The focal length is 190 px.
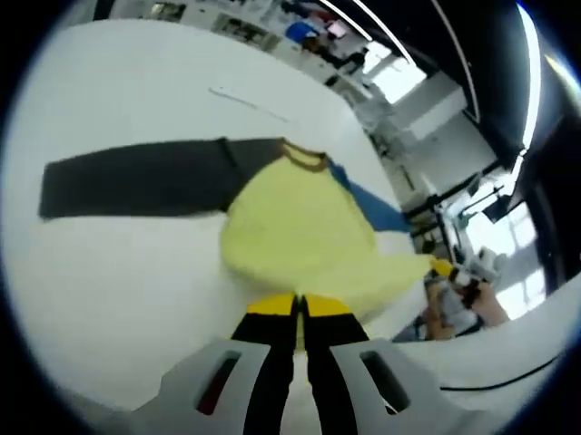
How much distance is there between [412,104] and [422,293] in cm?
443.9

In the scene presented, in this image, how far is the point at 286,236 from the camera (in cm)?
29.1

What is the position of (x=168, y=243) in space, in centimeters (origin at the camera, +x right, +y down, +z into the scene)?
(-14.8, 3.5, 18.3)

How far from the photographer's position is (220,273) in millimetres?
207

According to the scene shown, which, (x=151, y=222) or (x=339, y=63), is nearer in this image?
(x=151, y=222)

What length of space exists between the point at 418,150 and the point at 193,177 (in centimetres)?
527.5

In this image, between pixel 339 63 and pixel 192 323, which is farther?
pixel 339 63

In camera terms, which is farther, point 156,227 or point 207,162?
point 207,162

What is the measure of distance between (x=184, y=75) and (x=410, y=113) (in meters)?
4.48

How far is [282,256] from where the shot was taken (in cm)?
26.7

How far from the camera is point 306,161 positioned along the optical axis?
0.42 metres

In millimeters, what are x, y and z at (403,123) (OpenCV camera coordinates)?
(2314, -1961, 3449)

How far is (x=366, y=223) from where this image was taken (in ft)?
1.48

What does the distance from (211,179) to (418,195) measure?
2131 millimetres

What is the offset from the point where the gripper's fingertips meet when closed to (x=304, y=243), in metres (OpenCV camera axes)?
(0.013, -0.002, 0.183)

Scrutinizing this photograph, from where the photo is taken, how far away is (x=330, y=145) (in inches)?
21.69

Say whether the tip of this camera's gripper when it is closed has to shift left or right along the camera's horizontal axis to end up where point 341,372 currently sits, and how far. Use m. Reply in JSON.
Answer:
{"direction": "right", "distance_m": 0.017}

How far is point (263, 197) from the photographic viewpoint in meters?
0.30

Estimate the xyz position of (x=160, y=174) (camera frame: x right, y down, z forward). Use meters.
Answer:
(-0.183, -0.051, 0.205)

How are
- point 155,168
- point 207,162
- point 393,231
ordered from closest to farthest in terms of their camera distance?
1. point 155,168
2. point 207,162
3. point 393,231

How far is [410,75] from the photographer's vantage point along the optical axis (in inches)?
142.62

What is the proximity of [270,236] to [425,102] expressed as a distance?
15.081 feet

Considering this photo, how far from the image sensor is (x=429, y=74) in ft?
10.52

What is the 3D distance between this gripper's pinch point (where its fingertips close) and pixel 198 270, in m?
0.13

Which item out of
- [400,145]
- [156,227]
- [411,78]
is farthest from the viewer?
[411,78]

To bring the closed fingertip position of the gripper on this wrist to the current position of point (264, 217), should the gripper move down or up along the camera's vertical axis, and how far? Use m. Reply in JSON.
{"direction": "up", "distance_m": 0.044}

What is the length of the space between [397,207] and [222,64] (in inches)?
30.98
